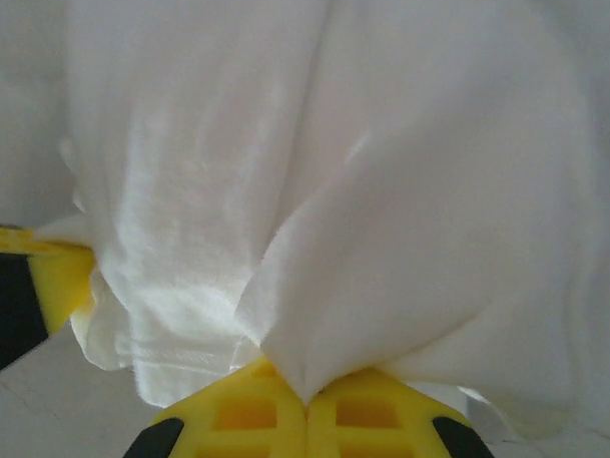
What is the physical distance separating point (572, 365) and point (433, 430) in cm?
9.3

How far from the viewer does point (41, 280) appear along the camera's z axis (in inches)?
5.97

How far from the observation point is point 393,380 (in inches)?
2.99

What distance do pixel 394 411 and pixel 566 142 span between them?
11.4 centimetres

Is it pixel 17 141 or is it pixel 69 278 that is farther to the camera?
pixel 17 141

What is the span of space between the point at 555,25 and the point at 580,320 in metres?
0.105

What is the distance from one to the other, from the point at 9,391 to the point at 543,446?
28.8 centimetres

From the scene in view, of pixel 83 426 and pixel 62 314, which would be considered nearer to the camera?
pixel 62 314

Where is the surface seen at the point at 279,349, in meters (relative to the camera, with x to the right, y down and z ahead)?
(-0.005, 0.025, 0.083)

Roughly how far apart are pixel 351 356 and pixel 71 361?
20.8 centimetres

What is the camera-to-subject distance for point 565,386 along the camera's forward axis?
122 millimetres

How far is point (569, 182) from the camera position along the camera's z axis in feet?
0.425

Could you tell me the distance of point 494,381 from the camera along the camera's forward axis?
0.108 m

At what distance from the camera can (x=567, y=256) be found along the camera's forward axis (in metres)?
0.126

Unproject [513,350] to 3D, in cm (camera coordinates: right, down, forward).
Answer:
(5.8, 3.4, 11.0)

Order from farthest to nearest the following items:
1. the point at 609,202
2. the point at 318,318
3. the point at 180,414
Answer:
the point at 609,202 → the point at 318,318 → the point at 180,414

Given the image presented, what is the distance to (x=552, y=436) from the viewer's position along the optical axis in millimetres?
134

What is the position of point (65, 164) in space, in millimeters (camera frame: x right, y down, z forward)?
(-154, -41, 249)

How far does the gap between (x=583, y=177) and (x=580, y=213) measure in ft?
0.040

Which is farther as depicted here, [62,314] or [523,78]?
[62,314]

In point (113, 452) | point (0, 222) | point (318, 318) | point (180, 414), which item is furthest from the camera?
point (0, 222)

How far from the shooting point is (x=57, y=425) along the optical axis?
0.729ft

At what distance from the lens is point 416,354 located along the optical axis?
0.317ft
